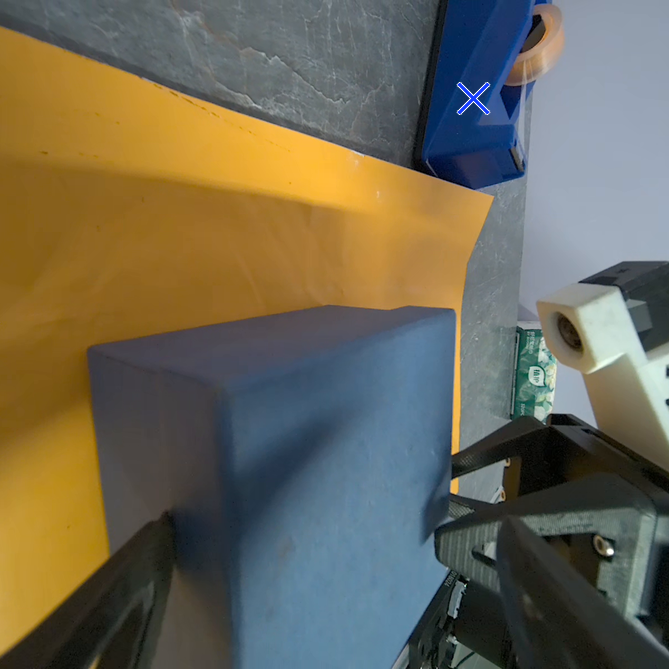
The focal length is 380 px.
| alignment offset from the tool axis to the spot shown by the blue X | Right by 106 millimetres / up by 104 millimetres. |
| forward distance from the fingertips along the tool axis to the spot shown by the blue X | 239 millimetres. |
